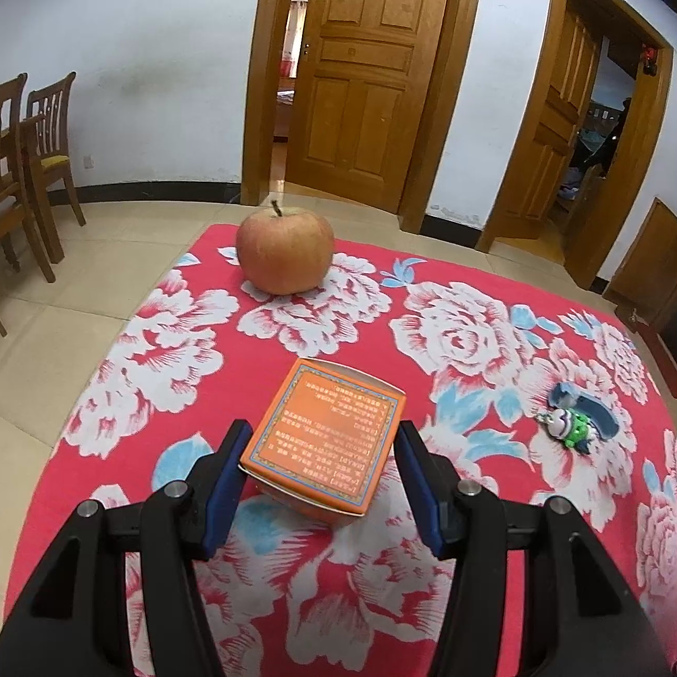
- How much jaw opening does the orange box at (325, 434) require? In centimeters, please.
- About 4.3 centimeters
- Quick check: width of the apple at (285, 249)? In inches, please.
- About 2.7 inches
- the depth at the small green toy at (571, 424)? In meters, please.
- About 0.163 meters
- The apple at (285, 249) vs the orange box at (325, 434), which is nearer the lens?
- The orange box
